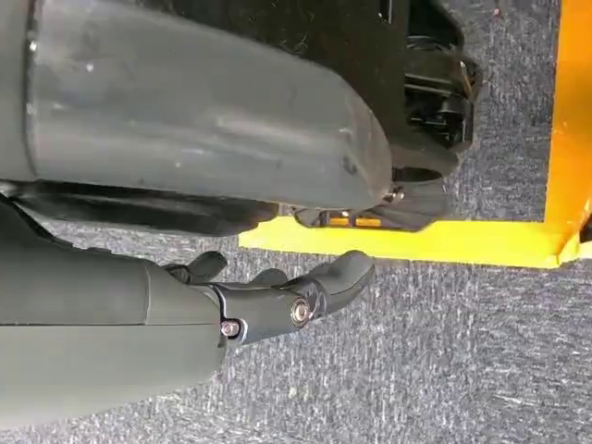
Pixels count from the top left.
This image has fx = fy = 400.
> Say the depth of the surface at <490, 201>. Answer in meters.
0.636 meters.
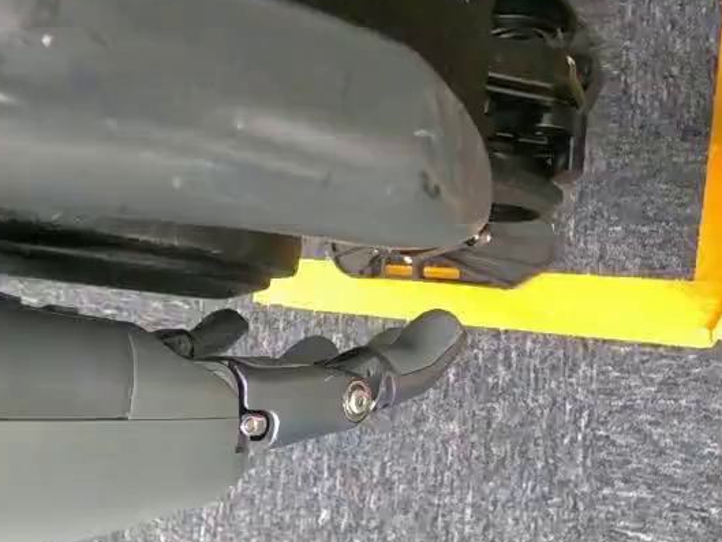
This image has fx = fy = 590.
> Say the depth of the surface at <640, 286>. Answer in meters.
0.639 meters.
